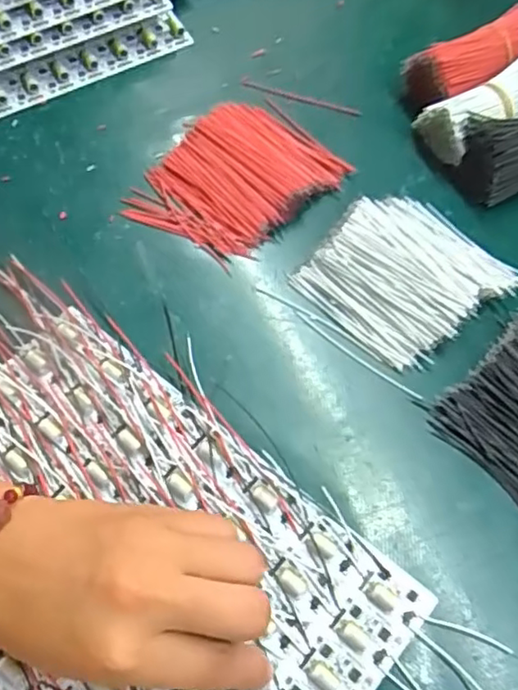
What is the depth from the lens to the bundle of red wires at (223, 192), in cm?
38.7
